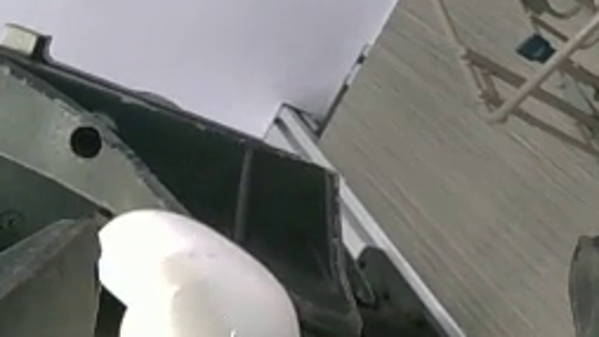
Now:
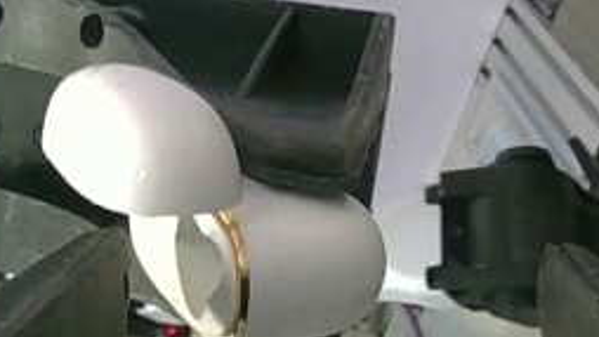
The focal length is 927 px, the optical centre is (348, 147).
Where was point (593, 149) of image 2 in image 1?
[355, 255]
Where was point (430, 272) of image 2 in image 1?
out of view
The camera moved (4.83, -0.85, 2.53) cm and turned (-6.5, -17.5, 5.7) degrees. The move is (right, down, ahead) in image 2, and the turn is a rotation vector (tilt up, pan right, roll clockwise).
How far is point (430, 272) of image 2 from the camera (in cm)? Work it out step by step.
Match in image 1: out of view, so can't triangulate
Depth by eye ~ 49.5 cm
